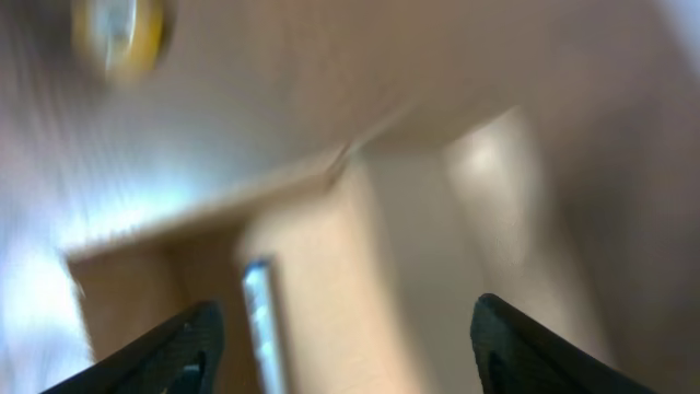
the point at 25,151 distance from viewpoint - 0.266 m
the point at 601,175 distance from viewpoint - 0.298 m
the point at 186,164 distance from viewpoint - 0.275 m
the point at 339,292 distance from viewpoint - 0.270 m
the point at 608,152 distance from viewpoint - 0.300 m
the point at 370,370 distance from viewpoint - 0.268 m
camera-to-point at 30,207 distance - 0.263 m
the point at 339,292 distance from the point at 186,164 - 0.154 m
